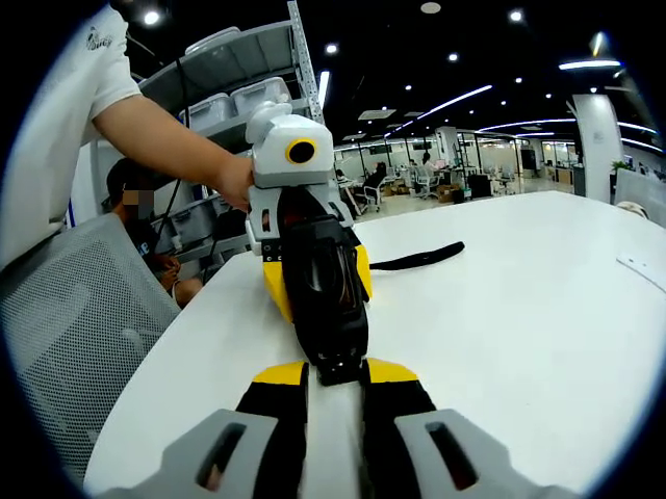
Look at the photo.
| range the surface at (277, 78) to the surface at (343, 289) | 47.5 in |
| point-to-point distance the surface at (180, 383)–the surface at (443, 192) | 182.2 in |
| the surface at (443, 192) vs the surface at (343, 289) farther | the surface at (443, 192) |
